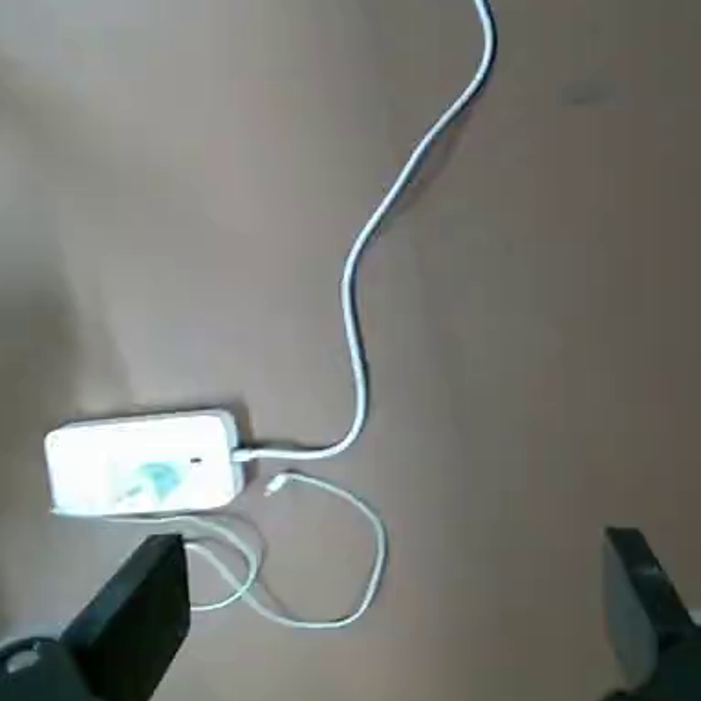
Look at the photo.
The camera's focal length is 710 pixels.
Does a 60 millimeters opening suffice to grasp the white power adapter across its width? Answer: no
